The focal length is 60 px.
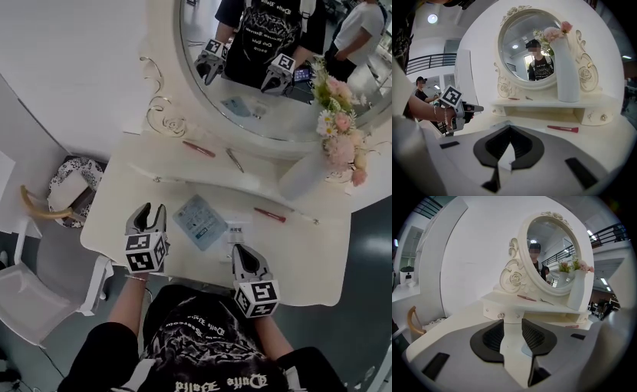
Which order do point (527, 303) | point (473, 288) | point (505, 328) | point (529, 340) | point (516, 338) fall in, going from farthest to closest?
point (473, 288) > point (527, 303) > point (505, 328) > point (516, 338) > point (529, 340)

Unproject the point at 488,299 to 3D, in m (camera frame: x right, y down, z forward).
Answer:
(-0.095, 0.023, 0.204)

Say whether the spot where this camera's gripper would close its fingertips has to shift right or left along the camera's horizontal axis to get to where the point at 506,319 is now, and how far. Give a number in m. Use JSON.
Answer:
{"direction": "left", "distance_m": 0.039}

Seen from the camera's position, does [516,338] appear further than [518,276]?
No

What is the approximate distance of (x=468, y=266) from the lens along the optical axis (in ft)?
0.979

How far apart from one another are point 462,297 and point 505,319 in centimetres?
37.4

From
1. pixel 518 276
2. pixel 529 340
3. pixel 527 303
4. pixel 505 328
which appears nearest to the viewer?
pixel 529 340

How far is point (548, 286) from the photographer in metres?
0.295

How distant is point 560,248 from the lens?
104.63 inches

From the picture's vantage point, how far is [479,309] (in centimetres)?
26.9

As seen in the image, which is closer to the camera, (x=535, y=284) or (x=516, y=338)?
(x=516, y=338)

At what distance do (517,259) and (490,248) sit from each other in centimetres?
17.3

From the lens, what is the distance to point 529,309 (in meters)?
0.198

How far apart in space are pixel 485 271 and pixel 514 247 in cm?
21.0

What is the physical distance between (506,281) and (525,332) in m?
0.258

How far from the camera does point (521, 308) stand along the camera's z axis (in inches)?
7.60

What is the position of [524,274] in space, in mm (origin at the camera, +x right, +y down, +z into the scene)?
(57, -99, 298)

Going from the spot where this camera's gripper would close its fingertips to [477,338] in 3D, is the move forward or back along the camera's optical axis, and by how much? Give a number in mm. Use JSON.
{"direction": "back", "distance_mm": 66}

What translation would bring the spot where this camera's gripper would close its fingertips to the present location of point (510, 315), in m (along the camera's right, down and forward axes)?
(-0.022, 0.034, 0.104)

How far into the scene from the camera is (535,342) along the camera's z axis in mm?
60

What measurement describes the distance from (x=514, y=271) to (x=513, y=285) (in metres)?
0.074

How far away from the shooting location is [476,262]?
0.292 metres

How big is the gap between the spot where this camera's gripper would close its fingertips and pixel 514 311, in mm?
105

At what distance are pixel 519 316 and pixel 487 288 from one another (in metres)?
0.234

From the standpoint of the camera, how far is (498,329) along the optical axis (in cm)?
7.4

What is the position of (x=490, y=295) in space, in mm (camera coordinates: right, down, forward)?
(-107, 10, 253)
